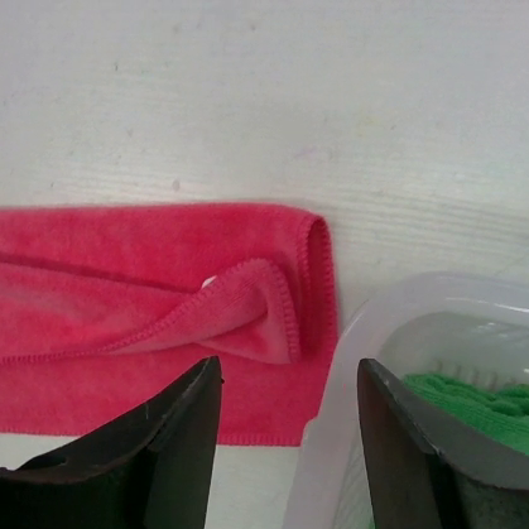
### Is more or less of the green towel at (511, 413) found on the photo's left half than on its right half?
Less.

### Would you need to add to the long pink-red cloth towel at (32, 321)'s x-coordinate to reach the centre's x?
Yes.

